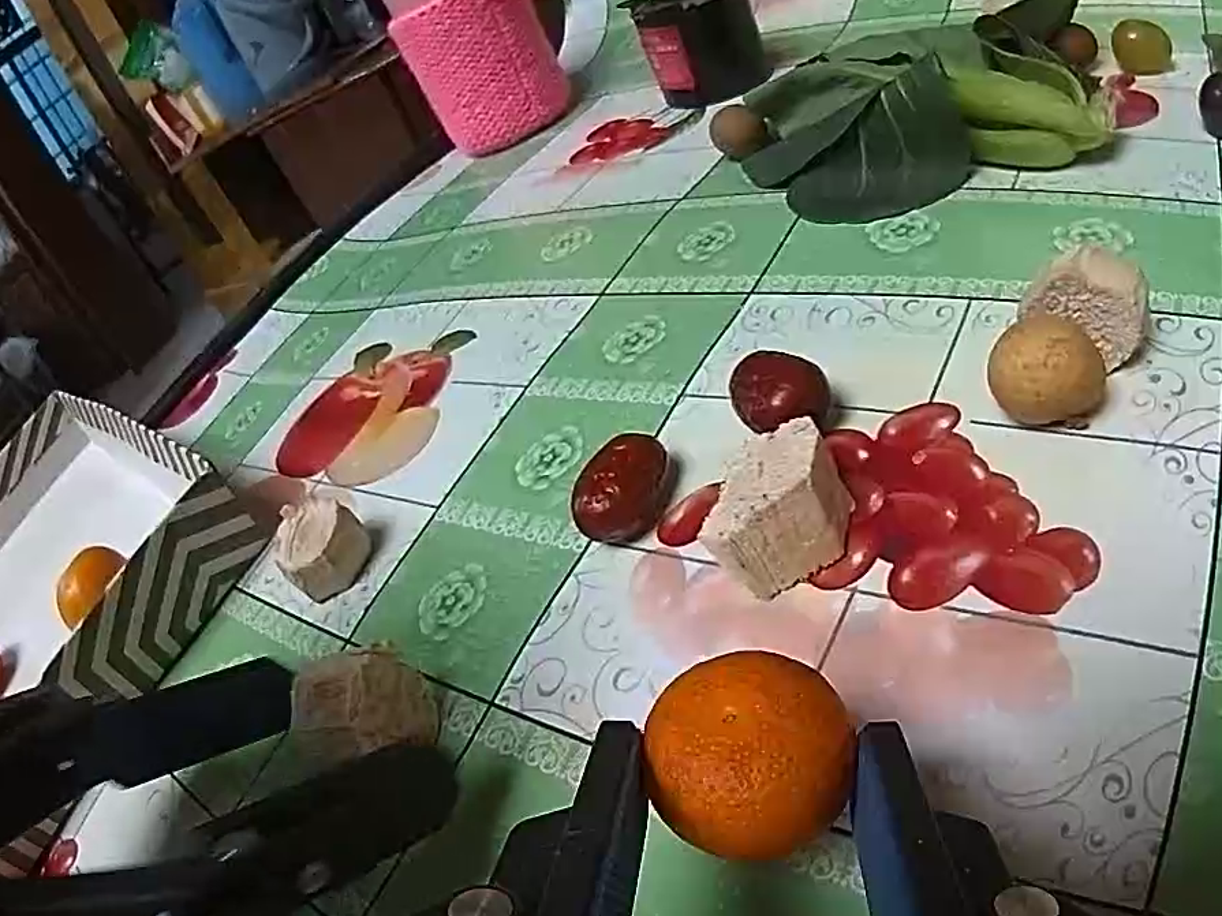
<question>Is the orange at (744, 739)'s width under 3 in? Reply YES or NO.</question>
<answer>YES.</answer>
<question>How far does the camera sit from the orange at (744, 739) (inches)? Round it.</question>
<answer>About 4 in.</answer>
